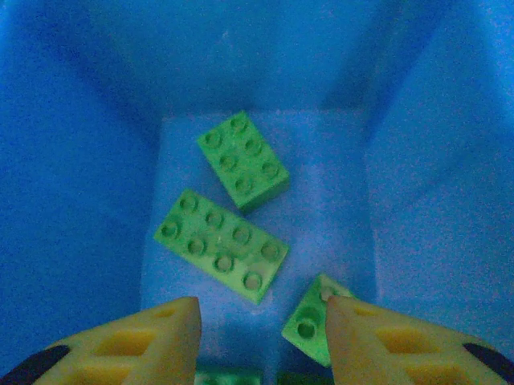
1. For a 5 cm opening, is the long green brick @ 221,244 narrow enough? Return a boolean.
True
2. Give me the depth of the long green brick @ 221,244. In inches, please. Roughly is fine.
6 in.
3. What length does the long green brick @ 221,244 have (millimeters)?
63 mm.
